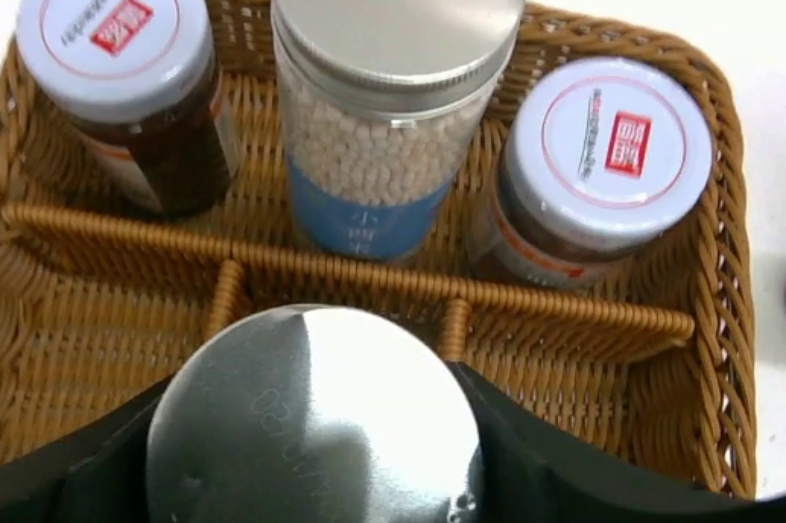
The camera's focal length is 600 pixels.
Query: How far does the TCP still need to travel forward to reach the level of the white lid at (113, 22)?
Result: Approximately 11.3 centimetres.
Query: How far does the TCP still need to travel forward to reach the level of the brown wicker tray at (55, 304)?
Result: Approximately 8.7 centimetres.
Query: Does reaching the brown wicker tray at (55, 304) mean moving the hand left or right?
Result: Left.
